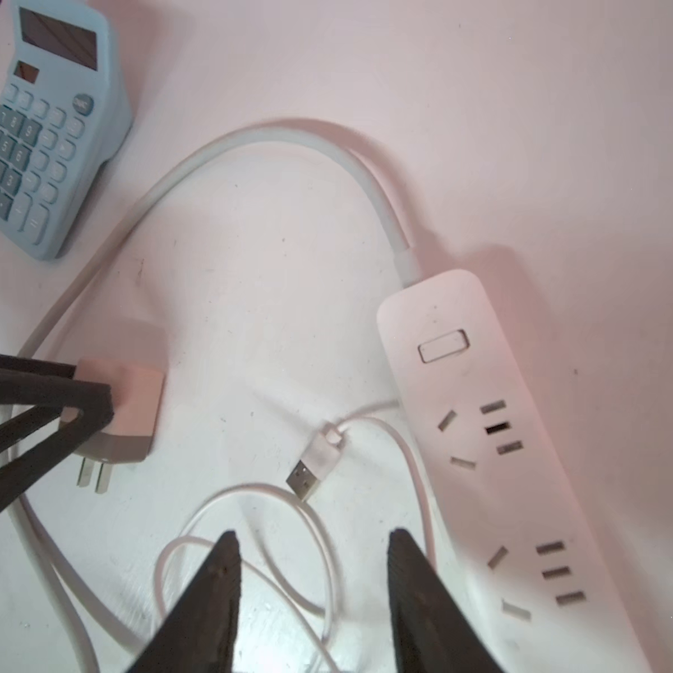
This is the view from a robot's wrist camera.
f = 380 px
<question>What distance is the pale blue calculator seen at x=41, y=134 from the camera at?</question>
<answer>0.246 meters</answer>
<question>Align with the pale blue calculator seen at x=41, y=134: left or right?</question>
<answer>Left</answer>
<question>how far left-right is the white power strip seen at x=485, y=442 relative to the hand</question>
<answer>Right 0.055 meters</answer>
<question>What is the remaining forward travel for the fingers to reach the white power strip seen at x=485, y=442?</question>
<answer>0.034 meters</answer>
<question>Up or down, and how much, to bring the fingers in line with the pale blue calculator seen at x=41, y=134 in the wrist camera picture?</question>
<answer>Up 0.088 meters</answer>
